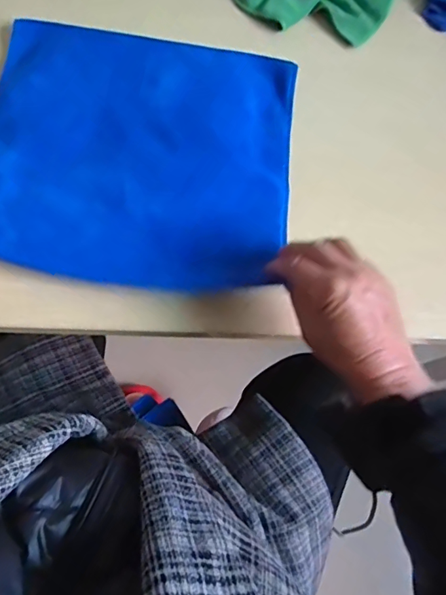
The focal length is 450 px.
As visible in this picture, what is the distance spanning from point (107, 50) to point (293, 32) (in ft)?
0.766

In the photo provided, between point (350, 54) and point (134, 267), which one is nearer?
point (134, 267)

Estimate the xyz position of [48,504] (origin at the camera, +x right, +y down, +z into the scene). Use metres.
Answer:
(-0.080, 0.094, 0.198)

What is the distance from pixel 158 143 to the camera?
0.444 meters

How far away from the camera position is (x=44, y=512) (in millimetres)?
196

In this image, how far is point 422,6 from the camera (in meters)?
0.608

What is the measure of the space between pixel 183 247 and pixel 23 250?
0.156 metres

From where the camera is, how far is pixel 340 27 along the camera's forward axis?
56.8cm

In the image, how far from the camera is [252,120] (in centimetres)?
47.7

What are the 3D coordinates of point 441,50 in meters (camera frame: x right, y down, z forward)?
(0.267, -0.310, 0.581)

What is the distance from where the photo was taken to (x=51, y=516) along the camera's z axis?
0.197m

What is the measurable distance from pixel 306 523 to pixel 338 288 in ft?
0.893

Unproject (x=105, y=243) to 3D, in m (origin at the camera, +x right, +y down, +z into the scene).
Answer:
(-0.119, -0.055, 0.431)

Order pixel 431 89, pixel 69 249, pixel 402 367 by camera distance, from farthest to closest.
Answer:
pixel 431 89
pixel 69 249
pixel 402 367

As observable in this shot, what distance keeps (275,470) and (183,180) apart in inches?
12.87

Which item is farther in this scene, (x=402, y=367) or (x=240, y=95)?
(x=240, y=95)

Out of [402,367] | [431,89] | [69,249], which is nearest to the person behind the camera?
[402,367]

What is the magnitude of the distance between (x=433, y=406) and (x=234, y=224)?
24.1 cm

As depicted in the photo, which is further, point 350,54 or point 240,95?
point 350,54

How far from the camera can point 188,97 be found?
467 mm

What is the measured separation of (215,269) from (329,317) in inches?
5.86

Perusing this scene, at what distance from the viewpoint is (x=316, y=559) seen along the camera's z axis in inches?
19.32

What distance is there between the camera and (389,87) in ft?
1.815
